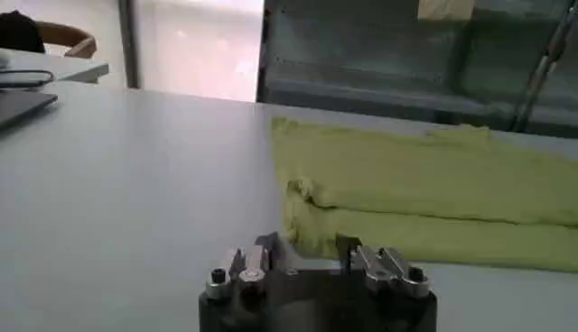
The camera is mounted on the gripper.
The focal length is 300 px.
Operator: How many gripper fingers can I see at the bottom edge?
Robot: Two.
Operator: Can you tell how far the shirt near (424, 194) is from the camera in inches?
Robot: 12.6 inches.
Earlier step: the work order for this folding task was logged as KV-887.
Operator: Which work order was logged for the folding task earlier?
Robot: The work order logged was KV-887.
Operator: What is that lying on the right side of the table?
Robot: It's a yellow-green piece of folded fabric.
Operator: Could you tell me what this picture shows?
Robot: A robot gripper is in front of a pale table with a folded yellow-green piece of fabric on it, with a chair and glass panels in the background.
